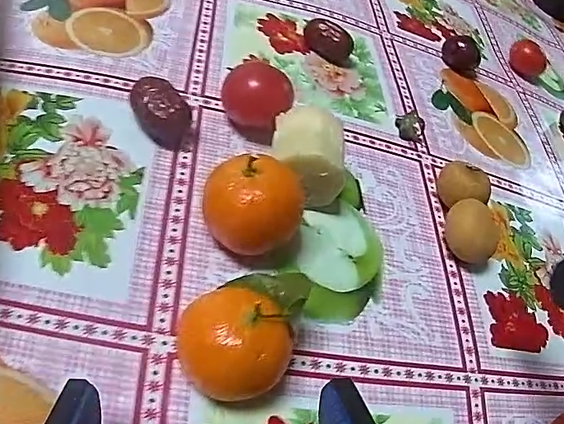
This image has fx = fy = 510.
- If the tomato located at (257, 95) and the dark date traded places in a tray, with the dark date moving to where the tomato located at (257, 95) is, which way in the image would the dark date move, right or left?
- Right
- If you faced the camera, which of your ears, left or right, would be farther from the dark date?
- Left
